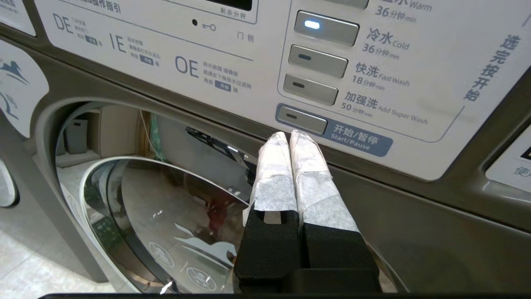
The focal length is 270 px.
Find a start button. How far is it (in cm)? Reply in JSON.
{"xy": [302, 121], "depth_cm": 15.7}
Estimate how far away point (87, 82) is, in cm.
21.9
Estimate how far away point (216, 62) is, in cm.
15.6
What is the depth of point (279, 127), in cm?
16.6
